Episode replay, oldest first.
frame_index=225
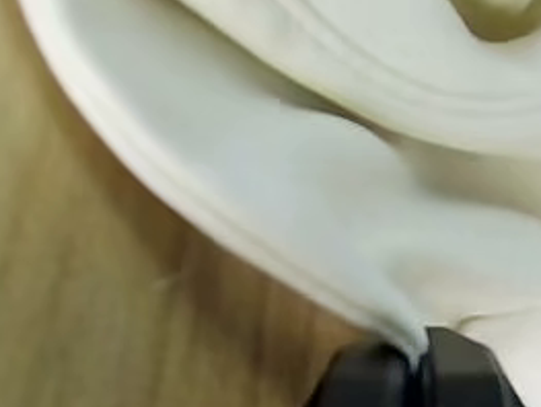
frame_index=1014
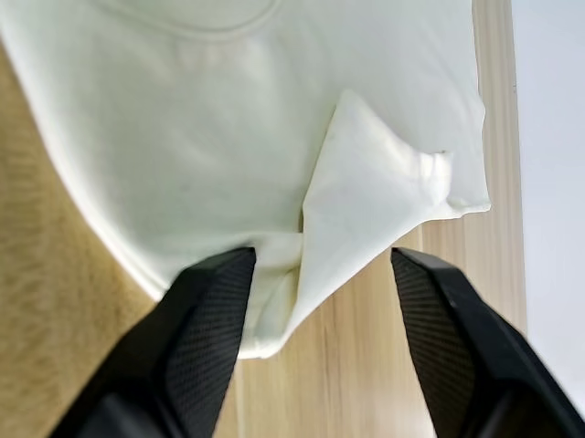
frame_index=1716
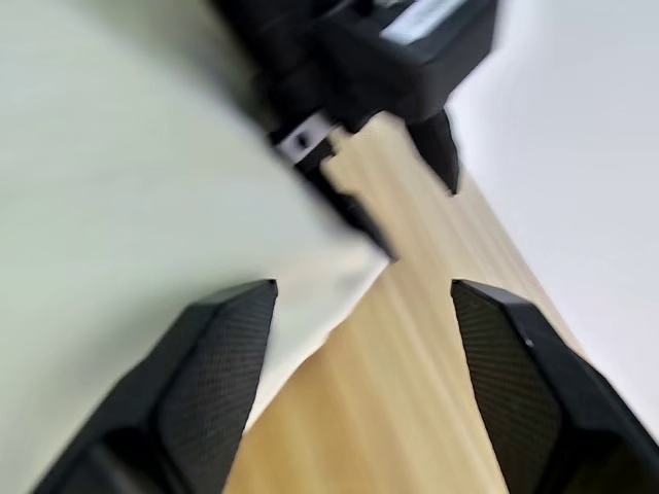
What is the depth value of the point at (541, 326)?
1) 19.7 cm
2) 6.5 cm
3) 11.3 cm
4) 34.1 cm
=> 2
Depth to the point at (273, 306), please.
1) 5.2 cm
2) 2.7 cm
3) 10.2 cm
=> 3
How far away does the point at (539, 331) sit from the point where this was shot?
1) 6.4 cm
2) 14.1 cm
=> 1
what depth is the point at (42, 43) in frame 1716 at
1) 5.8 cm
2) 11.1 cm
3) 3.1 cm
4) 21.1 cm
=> 2
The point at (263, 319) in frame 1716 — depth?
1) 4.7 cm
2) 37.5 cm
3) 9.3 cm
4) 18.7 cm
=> 3
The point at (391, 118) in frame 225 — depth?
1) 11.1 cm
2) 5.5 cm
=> 1
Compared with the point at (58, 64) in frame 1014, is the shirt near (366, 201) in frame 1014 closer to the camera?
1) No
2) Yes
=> 1
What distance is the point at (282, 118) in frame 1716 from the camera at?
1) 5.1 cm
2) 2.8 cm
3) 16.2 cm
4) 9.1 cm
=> 3
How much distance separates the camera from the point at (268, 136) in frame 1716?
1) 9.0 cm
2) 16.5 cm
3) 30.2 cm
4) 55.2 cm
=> 2
